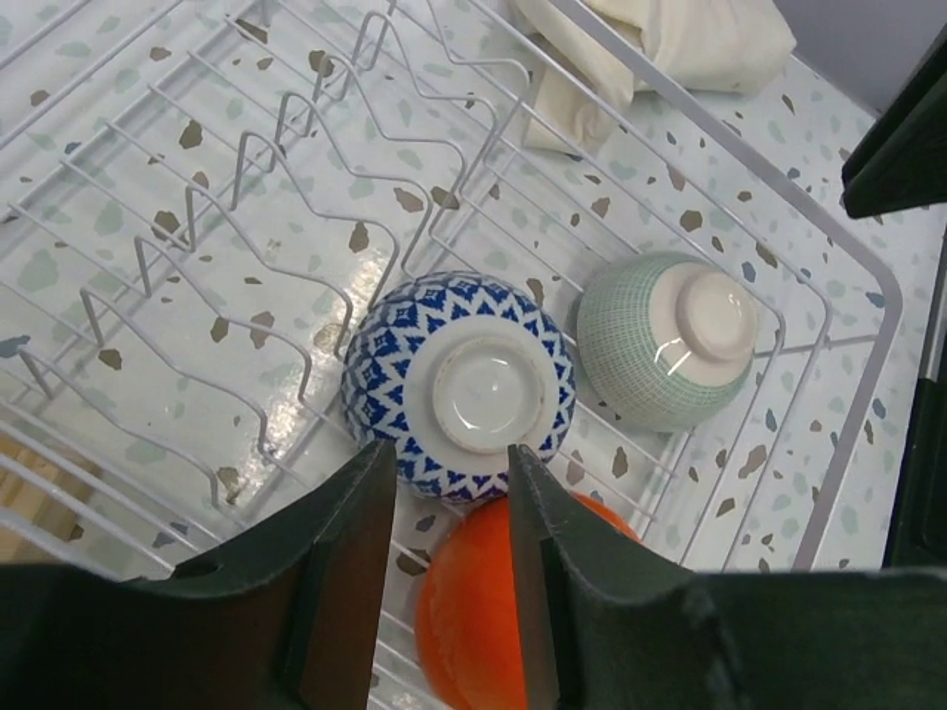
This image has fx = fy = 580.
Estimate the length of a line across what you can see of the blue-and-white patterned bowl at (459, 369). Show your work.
Physical size ≈ 10.7 cm
Edge pixels: (371, 309), (547, 458)
Size in the image = sqrt((547 - 371)^2 + (458 - 309)^2) = 231 px
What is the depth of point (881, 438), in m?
0.427
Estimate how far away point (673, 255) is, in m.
0.333
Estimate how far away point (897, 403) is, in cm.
43.9
